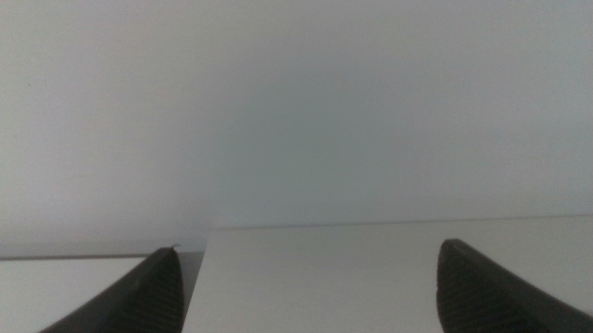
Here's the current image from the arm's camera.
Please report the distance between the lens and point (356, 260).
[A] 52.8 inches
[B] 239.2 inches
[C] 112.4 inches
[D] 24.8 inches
D
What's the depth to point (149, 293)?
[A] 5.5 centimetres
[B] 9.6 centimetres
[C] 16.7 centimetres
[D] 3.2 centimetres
B
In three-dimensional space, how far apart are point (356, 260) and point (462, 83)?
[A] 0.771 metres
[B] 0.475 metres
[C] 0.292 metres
C
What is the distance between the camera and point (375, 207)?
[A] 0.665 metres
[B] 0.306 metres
A
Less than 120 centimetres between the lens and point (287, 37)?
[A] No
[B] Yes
B
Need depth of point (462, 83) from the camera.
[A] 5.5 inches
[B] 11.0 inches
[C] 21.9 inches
C
